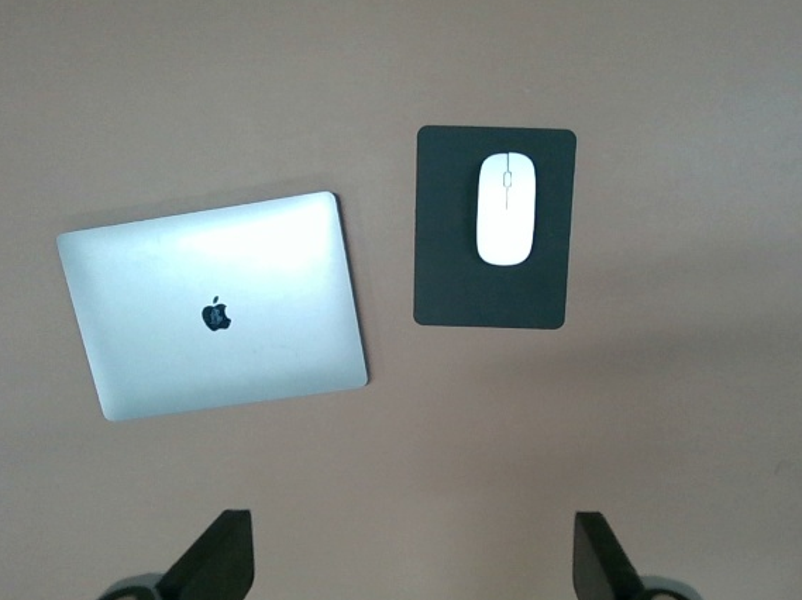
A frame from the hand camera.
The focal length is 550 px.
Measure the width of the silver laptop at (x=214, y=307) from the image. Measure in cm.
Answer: Around 21.2 centimeters across.
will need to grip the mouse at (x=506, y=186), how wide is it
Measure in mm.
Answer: Approximately 58 millimeters.
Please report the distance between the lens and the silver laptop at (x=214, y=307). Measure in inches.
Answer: It's roughly 23.2 inches from the lens.
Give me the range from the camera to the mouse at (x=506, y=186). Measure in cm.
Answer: Its depth is about 55.1 centimeters.
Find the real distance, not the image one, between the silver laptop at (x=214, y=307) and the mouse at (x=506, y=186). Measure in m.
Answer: Straight line: 0.336 meters.
